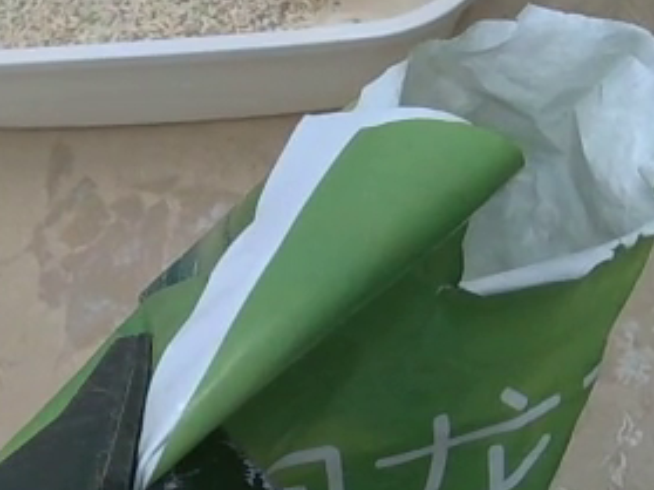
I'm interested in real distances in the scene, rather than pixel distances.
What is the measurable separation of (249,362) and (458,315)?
0.065 metres

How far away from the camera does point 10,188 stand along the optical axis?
1.454 feet

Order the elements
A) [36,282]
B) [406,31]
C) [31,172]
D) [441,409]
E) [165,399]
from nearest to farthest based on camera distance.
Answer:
[165,399] < [441,409] < [406,31] < [36,282] < [31,172]

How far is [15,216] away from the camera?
0.434 metres

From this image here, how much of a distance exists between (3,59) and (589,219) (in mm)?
272

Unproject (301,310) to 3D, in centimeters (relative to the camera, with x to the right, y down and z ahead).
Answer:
(-0.3, 0.8, 11.3)

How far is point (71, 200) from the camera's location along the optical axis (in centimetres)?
43.7

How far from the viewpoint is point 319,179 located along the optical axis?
125 mm

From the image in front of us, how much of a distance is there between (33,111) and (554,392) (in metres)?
0.312

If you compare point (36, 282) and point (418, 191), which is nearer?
point (418, 191)

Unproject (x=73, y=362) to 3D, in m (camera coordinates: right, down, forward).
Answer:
(-0.113, 0.052, 0.397)

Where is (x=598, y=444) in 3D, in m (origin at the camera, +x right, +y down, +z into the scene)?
(0.103, 0.076, 0.370)

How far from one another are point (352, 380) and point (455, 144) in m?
0.049

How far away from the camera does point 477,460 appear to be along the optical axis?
7.51 inches

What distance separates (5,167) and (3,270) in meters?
0.060

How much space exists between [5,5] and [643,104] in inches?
15.41

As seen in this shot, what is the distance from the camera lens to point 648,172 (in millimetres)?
199

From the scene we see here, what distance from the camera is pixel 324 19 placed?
0.475m

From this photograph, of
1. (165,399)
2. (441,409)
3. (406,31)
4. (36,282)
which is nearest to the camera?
(165,399)

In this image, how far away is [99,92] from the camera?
1.339ft

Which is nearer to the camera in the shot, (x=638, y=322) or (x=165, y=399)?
(x=165, y=399)

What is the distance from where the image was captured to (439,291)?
0.529 feet
